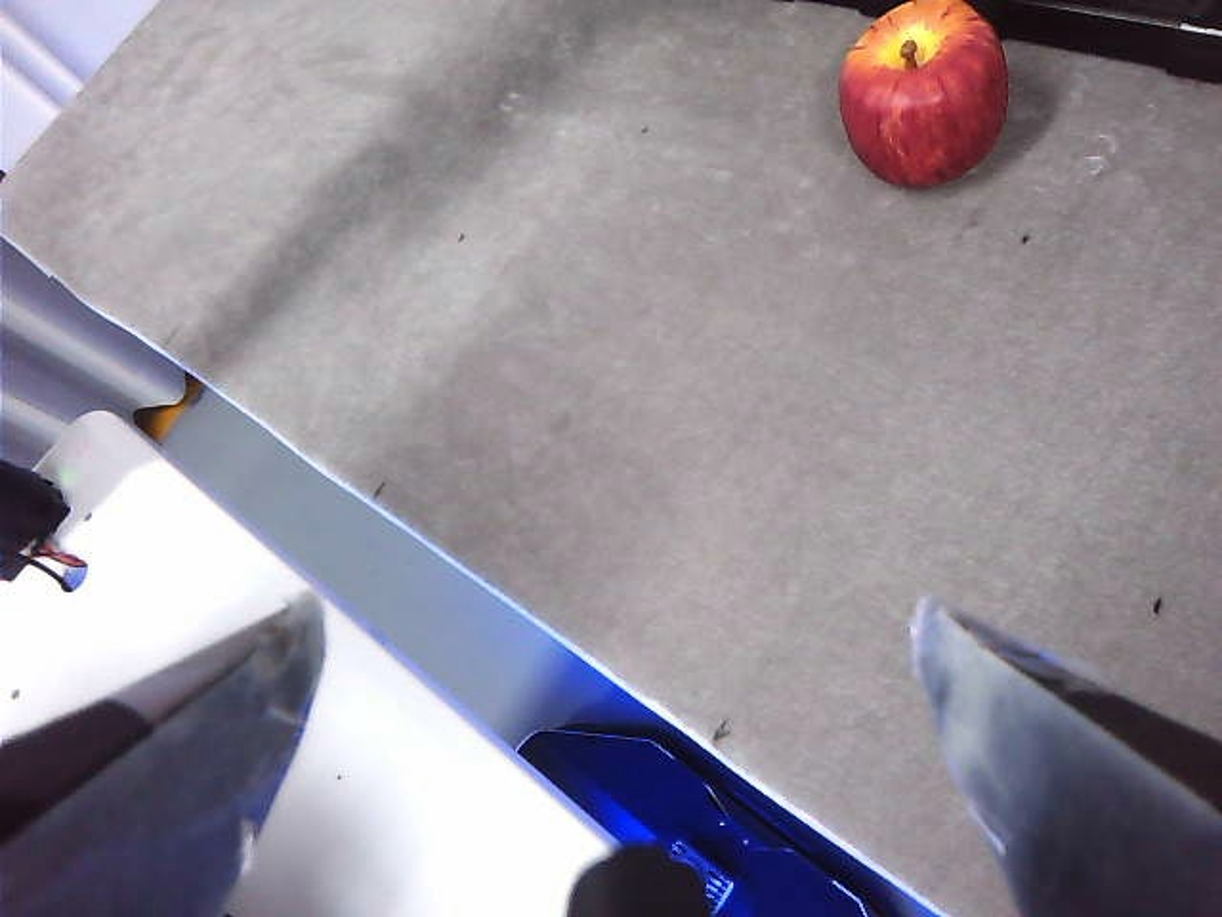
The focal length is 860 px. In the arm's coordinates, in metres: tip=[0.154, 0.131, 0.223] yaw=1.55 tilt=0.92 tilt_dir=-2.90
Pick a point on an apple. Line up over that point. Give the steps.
Apple: at (923, 77)
Going straight down, the gripper lands at: (807, 803)
Offset right in the image ≈ 0.082 m
Offset up in the image ≈ 0.265 m
Image right, in the arm's axes = (cos(yaw), sin(yaw)) = (cos(1.55), sin(1.55)) = (0.021, 1.000)
Image up, in the arm's axes = (-sin(yaw), cos(yaw)) = (-1.000, 0.021)
Move = offset right * image right + offset up * image up = 0.082 * (0.021, 1.000) + 0.265 * (-1.000, 0.021) = (-0.263, 0.088) m
Goal = tip + move = (0.154, 0.131) + (-0.263, 0.088) = (-0.109, 0.219) m
Distance to move = sqrt((-0.263)^2 + 0.088^2) = 0.277 m
Lined up before moving (within 0.02 m)? 0.277 >= 0.02, so no
